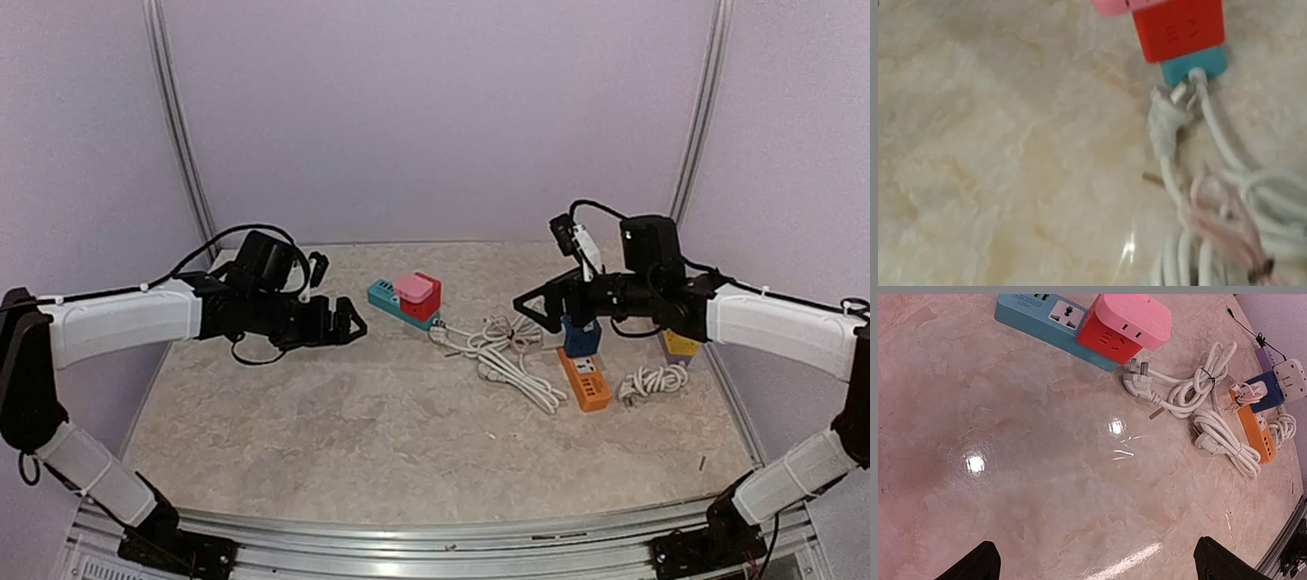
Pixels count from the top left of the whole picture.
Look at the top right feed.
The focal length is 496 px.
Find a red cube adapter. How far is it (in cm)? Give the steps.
Pixel: (1182, 8)
Opposite edges: (1141, 10), (1222, 4)
Apparent size = √((1222 - 1141)² + (10 - 4)²) = 81 px
Physical size ≈ 5.4 cm
Depth = focal length × physical size / apparent size = 496 × 5.4 / 81 = 33.1 cm
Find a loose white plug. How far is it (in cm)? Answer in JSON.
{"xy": [1166, 119], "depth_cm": 33.4}
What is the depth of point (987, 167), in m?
0.38
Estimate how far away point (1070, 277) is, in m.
0.31
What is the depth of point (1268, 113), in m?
0.34
